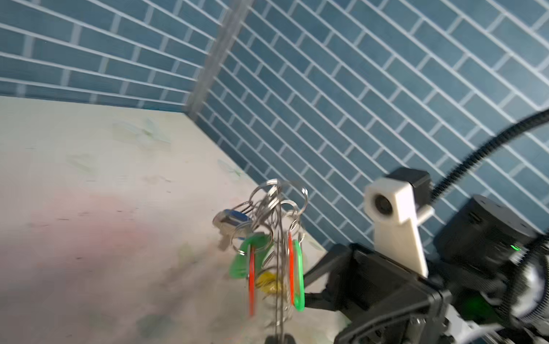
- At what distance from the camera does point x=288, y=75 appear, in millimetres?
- That's 730 millimetres.
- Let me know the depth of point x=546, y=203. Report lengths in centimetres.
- That's 54.1 centimetres.
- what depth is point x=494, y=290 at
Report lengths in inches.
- That's 8.0 inches.
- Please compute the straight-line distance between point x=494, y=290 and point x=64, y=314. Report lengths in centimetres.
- Approximately 40.9 centimetres.
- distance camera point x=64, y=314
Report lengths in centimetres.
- The depth is 23.3 centimetres.
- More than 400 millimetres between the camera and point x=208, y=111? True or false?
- True
